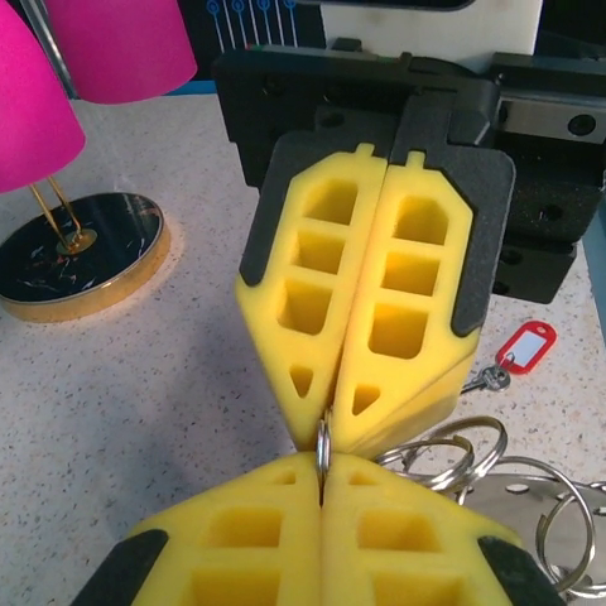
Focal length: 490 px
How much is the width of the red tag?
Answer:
2.1 cm
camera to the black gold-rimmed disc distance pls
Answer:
39.0 cm
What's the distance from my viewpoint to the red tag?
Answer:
30.7 cm
